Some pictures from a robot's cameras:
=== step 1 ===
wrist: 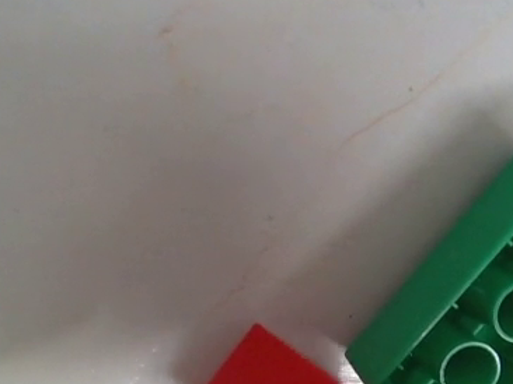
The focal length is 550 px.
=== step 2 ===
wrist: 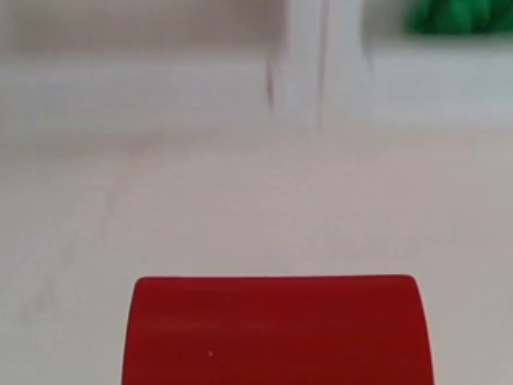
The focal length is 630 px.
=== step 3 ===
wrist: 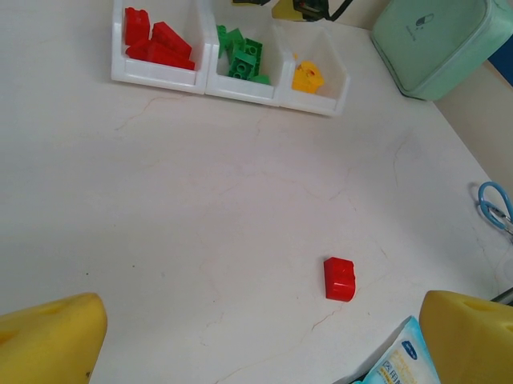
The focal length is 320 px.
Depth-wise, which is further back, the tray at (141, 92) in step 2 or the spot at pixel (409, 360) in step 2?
tray at (141, 92) in step 2
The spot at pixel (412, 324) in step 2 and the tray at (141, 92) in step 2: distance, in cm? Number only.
15.7
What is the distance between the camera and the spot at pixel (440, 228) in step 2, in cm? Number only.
24.1
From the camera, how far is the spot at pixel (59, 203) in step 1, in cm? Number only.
11.8
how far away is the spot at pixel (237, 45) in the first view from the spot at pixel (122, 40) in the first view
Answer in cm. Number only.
2.4
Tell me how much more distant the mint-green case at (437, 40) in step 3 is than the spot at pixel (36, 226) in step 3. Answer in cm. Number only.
37.1
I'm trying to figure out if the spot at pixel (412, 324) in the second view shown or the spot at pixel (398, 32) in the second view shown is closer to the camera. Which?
spot at pixel (412, 324) in the second view shown
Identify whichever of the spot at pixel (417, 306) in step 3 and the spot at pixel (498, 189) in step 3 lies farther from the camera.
spot at pixel (498, 189) in step 3
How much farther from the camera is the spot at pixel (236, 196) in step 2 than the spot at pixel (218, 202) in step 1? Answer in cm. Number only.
11.9
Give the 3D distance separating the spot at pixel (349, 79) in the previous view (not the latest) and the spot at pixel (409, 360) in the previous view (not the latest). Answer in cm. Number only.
14.4
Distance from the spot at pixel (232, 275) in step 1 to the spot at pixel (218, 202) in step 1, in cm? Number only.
1.7
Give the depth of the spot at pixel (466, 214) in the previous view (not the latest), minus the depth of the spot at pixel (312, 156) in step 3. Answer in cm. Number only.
-25.5
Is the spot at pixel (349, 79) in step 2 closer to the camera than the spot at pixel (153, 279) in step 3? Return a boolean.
True
